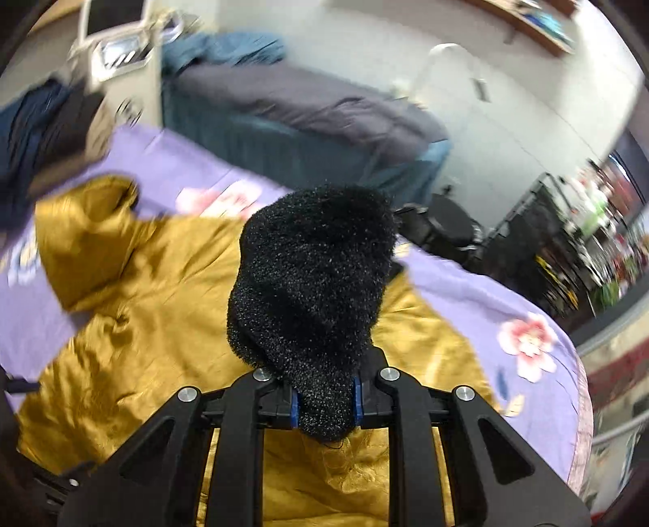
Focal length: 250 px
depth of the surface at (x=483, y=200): 114.7 cm
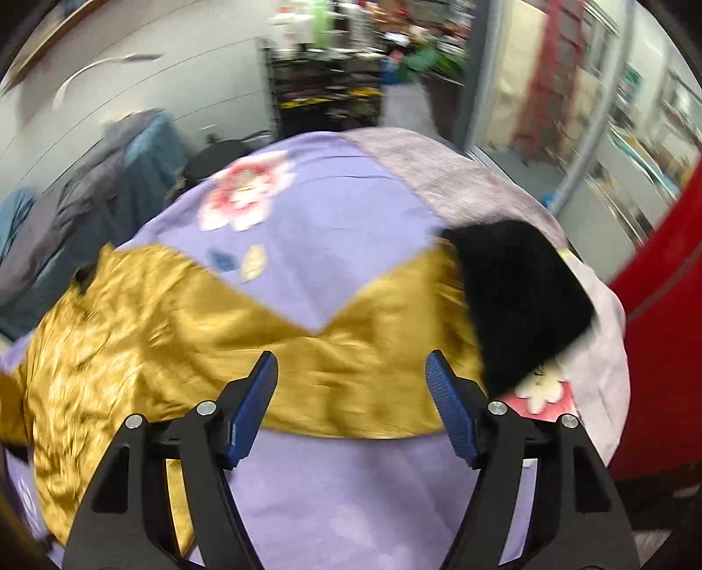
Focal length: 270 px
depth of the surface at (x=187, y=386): 22.6 cm
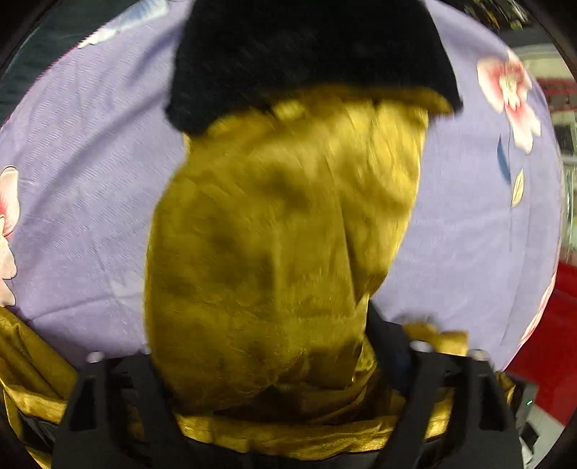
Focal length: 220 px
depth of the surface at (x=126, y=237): 8.0 cm
